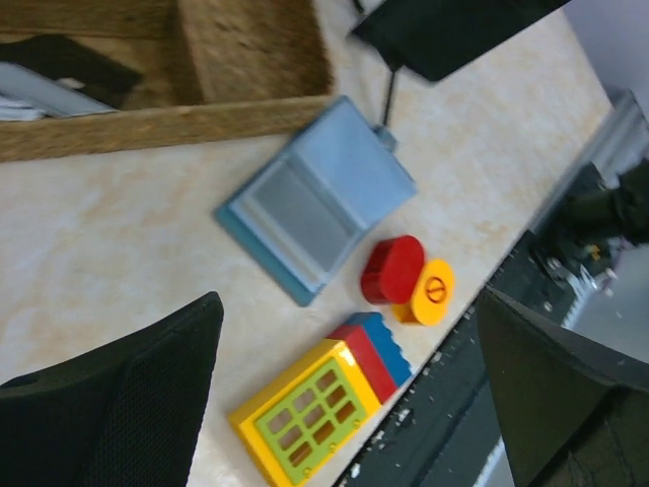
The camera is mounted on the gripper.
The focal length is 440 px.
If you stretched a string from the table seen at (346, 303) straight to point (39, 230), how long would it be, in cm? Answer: roughly 22.7cm
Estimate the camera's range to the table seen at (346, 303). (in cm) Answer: roughly 37.8cm
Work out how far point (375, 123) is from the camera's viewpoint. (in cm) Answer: roughly 42.5cm
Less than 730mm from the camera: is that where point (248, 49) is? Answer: yes
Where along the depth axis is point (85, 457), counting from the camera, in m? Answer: roughly 0.073m
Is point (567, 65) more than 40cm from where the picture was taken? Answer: yes
